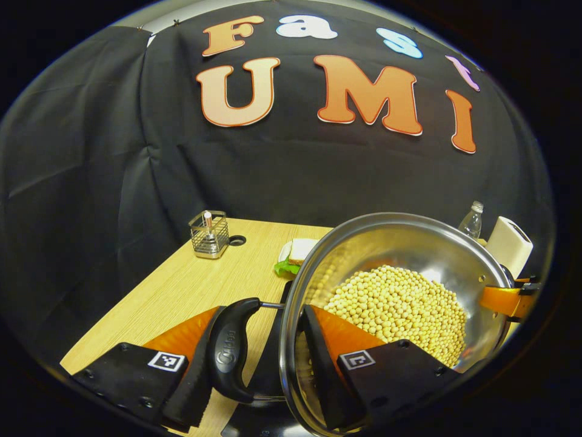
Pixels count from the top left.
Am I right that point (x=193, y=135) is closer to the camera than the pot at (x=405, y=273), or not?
no
